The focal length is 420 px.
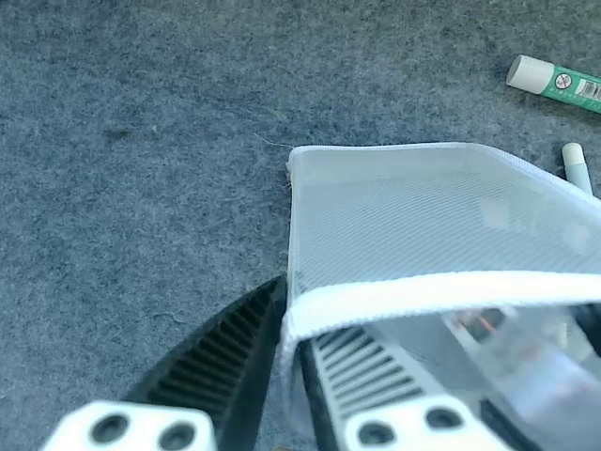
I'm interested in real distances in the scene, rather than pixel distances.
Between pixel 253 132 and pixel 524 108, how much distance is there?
7.43 inches

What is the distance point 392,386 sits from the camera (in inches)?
3.35

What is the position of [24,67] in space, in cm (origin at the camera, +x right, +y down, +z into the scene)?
(-20.6, -11.9, 31.6)

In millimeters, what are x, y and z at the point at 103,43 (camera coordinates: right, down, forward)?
(-145, -135, 313)

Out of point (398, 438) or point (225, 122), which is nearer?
point (398, 438)

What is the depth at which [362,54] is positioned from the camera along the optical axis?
0.301 meters

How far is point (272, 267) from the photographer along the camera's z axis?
297 millimetres

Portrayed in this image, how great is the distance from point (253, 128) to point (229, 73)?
4.4 cm

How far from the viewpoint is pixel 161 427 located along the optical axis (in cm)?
7.1

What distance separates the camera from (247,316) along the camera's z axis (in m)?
0.117

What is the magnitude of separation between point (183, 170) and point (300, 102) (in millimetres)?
97

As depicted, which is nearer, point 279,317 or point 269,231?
point 279,317

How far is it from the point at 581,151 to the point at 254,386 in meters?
0.282

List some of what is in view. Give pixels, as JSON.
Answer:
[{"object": "white mesh pouch", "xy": [423, 216]}]

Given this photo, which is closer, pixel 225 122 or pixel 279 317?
pixel 279 317

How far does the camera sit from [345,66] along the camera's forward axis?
302 mm

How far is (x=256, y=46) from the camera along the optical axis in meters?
0.306

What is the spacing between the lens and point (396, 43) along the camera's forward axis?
30.0cm
